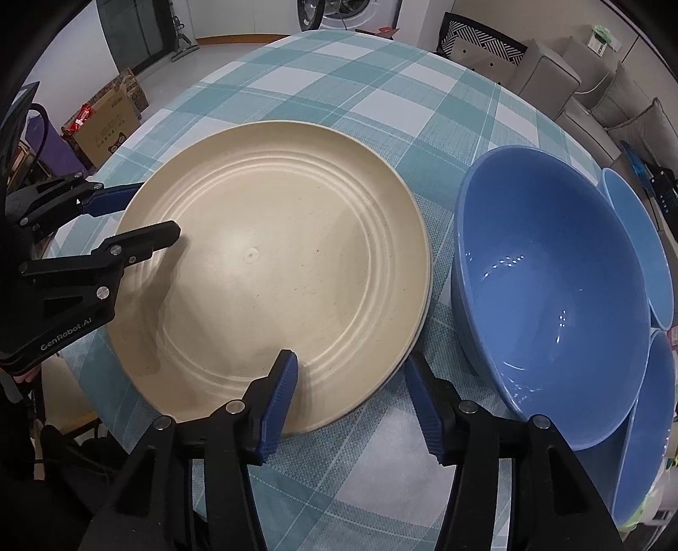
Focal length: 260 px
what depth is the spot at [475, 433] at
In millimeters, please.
About 60 mm.
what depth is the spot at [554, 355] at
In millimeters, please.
About 139 mm.
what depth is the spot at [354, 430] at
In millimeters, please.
About 141 mm.
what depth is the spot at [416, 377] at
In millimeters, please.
About 99 mm.
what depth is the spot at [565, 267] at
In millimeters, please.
About 148 mm.
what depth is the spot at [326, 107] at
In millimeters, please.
About 224 mm.
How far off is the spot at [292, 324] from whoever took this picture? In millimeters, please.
About 141 mm from the camera.
